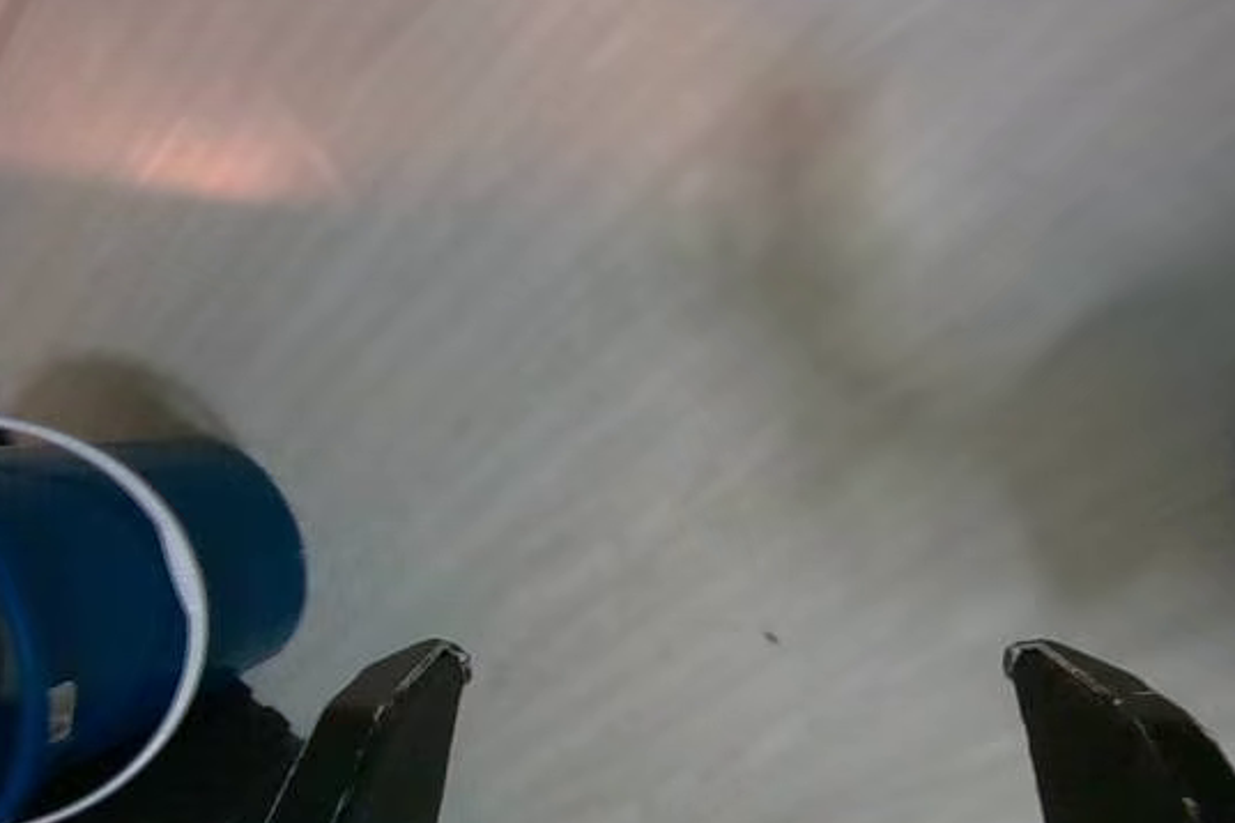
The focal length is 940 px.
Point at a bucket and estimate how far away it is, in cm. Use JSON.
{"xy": [173, 578], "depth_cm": 60.3}
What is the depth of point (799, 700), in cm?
64.5
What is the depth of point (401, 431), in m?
0.71
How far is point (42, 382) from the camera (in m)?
0.87
